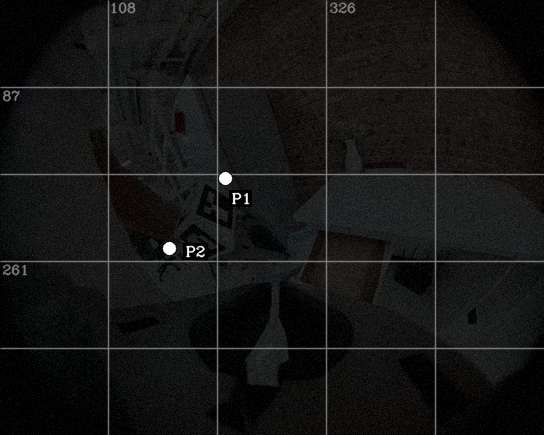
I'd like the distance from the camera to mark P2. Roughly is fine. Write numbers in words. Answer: one hundred thirteen centimetres
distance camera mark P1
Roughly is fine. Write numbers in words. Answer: sixty-four centimetres
